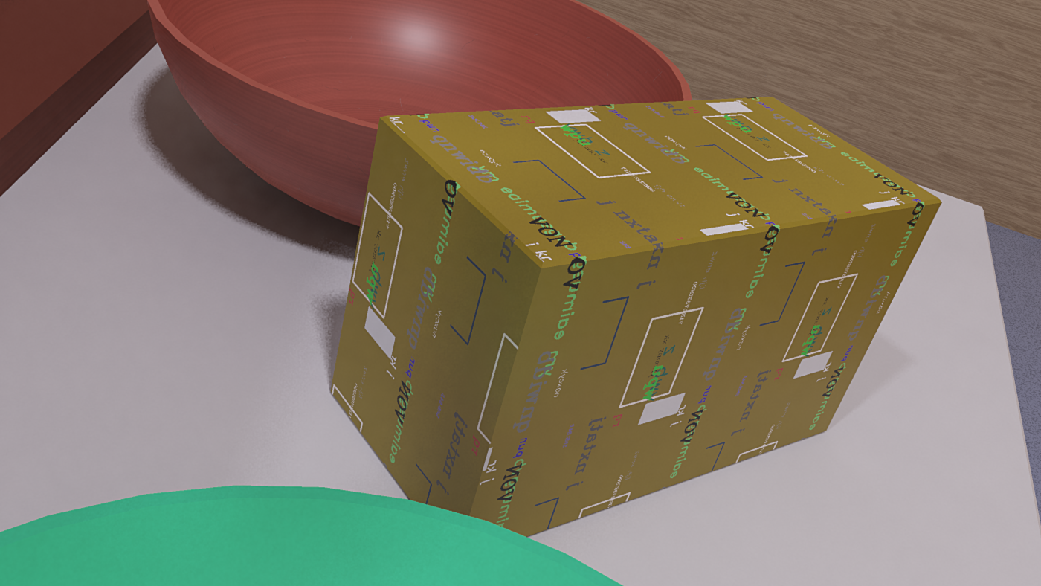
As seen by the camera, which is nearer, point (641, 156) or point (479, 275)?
point (479, 275)

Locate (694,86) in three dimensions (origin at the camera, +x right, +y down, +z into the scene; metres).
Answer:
(0.446, -0.527, 2.680)

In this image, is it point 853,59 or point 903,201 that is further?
point 853,59

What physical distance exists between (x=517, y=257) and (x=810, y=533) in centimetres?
12.1

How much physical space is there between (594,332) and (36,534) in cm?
10.4

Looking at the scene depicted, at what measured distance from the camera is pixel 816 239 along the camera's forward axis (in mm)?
236

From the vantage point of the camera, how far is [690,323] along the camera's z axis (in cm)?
22.5

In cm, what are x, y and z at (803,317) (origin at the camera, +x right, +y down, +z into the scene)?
(6.8, 0.6, 25.3)

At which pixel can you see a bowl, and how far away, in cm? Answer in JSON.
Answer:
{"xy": [387, 75], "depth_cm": 41.1}

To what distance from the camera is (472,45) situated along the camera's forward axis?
418 mm

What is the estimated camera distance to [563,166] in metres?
0.223

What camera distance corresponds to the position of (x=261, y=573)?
18.1cm

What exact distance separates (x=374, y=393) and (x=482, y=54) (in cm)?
21.1

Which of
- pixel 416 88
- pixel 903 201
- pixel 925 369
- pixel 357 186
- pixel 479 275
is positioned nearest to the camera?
pixel 479 275

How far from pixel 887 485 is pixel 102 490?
7.86 inches

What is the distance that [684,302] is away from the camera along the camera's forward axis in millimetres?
219

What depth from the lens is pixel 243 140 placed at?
0.953 ft

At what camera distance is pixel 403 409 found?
0.767 ft
